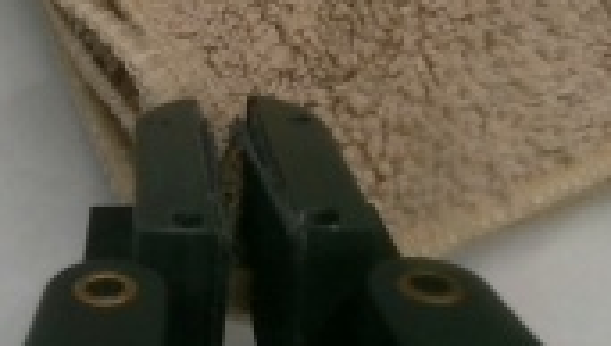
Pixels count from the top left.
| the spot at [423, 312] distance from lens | 0.068 m |
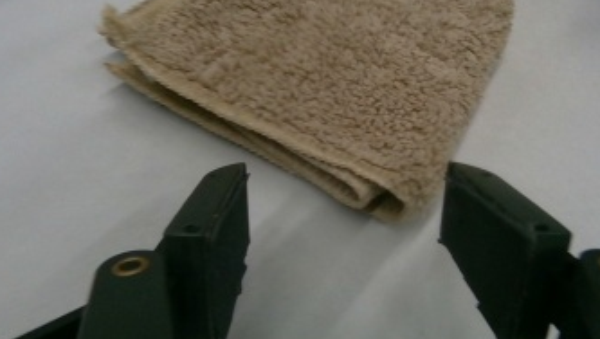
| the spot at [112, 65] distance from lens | 0.145 m |
